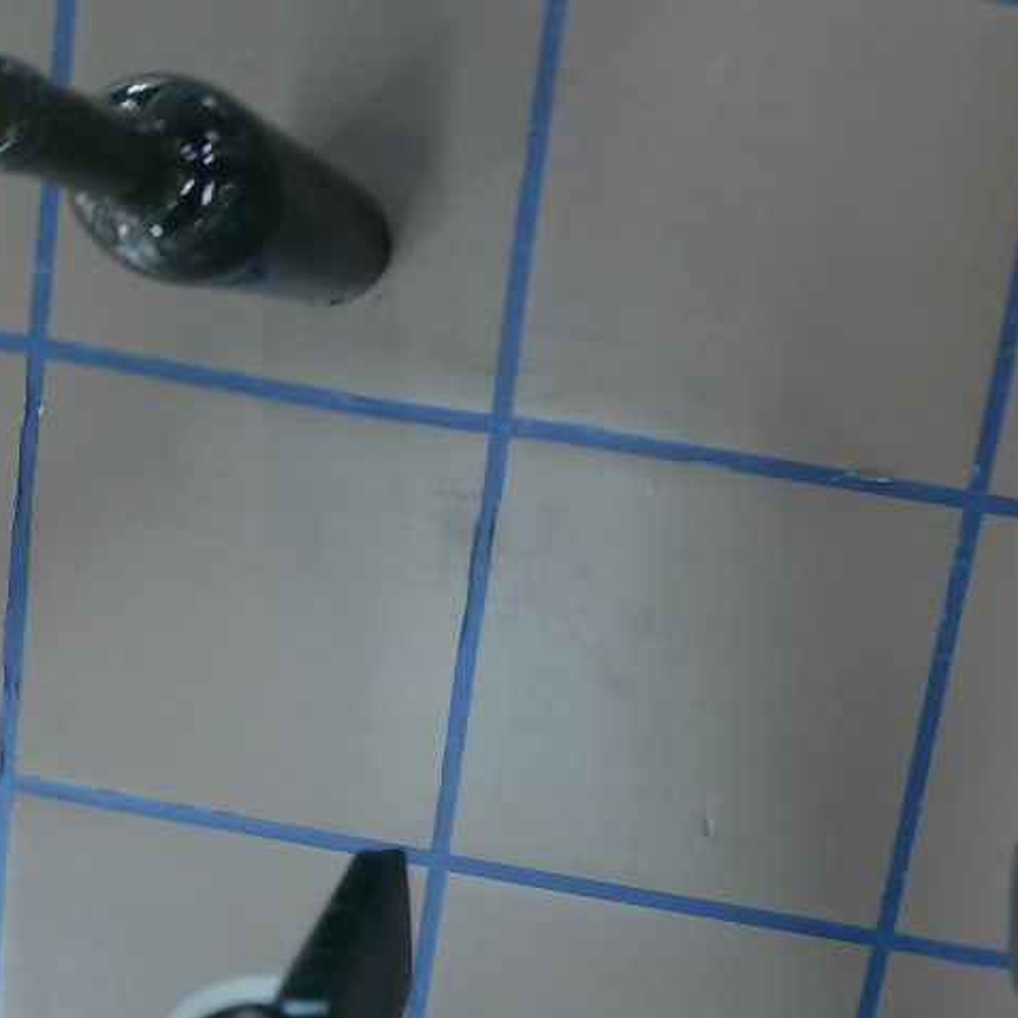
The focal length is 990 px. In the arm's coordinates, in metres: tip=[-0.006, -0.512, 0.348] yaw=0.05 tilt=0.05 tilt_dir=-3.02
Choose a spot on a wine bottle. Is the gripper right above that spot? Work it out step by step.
Wine bottle: at (186, 186)
Going straight down, the gripper lands at: (687, 554)
Offset right in the picture ~ -0.162 m
Offset up in the picture ~ 0.147 m
Picture right, in the arm's axes = (cos(yaw), sin(yaw)) = (cos(0.05), sin(0.05)) = (0.999, 0.050)
Picture up, in the arm's axes = (-sin(yaw), cos(yaw)) = (-0.050, 0.999)
Move = offset right * picture right + offset up * picture up = -0.162 * (0.999, 0.050) + 0.147 * (-0.050, 0.999) = (-0.169, 0.139) m
Goal = tip + move = (-0.006, -0.512) + (-0.169, 0.139) = (-0.175, -0.373) m
Distance to move = sqrt((-0.169)**2 + 0.139**2) = 0.219 m
Lined up (within 0.02 m)? 0.219 >= 0.02, so no
